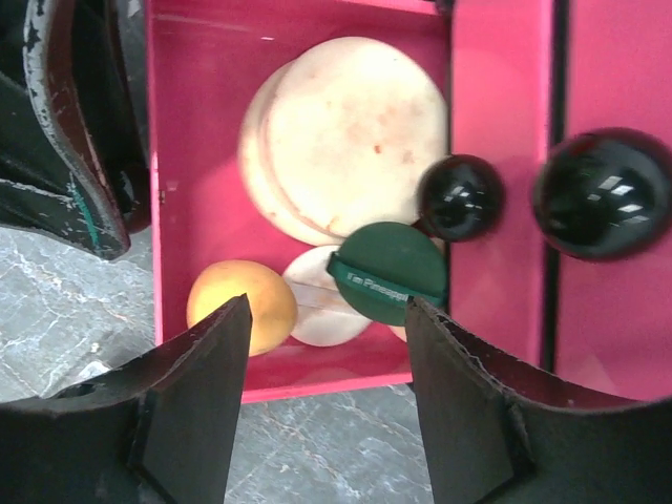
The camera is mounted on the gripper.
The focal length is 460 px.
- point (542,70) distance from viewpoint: 13.6 cm
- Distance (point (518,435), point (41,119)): 11.8 cm
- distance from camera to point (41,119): 10.5 cm
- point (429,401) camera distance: 11.2 cm
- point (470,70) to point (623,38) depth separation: 6.0 cm
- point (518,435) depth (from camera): 6.0 cm
